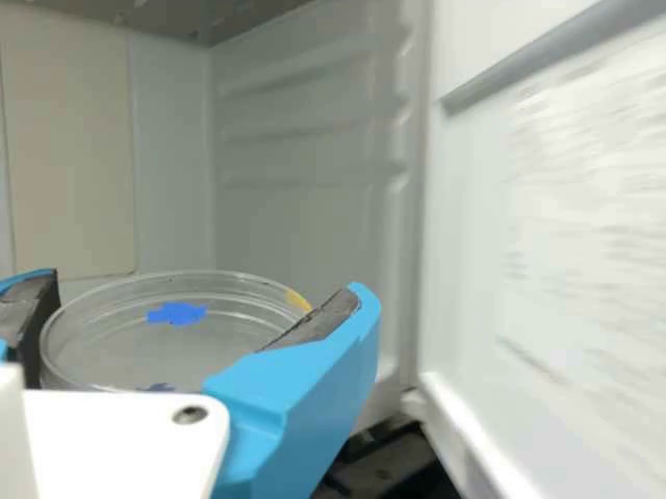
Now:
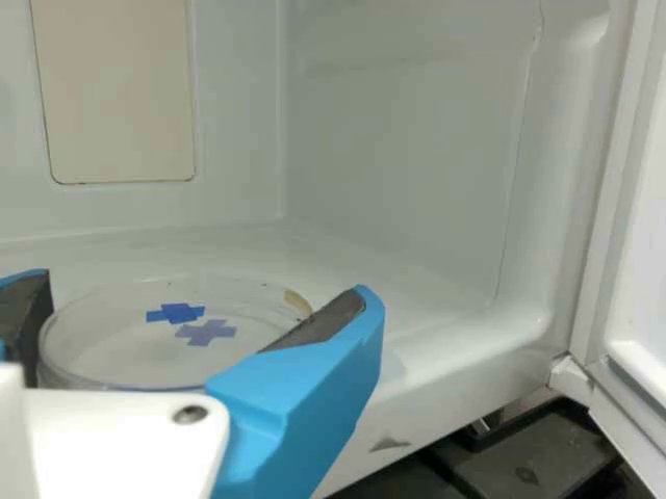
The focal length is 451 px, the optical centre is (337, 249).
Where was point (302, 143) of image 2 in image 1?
[225, 237]
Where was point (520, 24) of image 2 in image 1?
[361, 172]
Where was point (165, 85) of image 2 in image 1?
[111, 198]
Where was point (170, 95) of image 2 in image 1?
[114, 204]
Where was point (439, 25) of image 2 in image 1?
[316, 165]
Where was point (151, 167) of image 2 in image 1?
[97, 263]
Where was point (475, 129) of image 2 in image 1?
[342, 235]
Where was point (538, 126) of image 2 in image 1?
[377, 236]
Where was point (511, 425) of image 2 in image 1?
[377, 443]
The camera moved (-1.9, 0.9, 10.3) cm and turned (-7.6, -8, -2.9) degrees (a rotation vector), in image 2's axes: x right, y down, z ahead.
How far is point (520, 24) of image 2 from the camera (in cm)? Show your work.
Match in image 1: (361, 172)
Lens distortion: small
Corrected for the turn = (361, 172) rotated by (7.6, 8, 2.9) degrees = (433, 110)
Parallax in x = 433 − 520 = -87 px
Pixels from centre = 433 − 337 = 96 px
Depth = (focal length × move right − pixels from centre × move ahead) / parallax = (451 × (-1.9) − 96 × 10.3) / (-87) = (-856.9 − 988.8) / (-87) = -1845.7 / (-87) = 21.2 cm
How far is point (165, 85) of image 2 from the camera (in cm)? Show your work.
Match in image 1: (111, 198)
Lens distortion: small
Corrected for the turn = (111, 198) rotated by (7.6, 8, 2.9) degrees = (185, 131)
Parallax in y = 131 − 85 = 46 px
Pixels from centre = 131 − 249 = -118 px
Depth = (focal length × move down − pixels from centre × move ahead) / parallax = (451 × 0.9 − (-118) × 10.3) / 46 = (405.9 − (-1215.4)) / 46 = 1621.3 / 46 = 35.2 cm
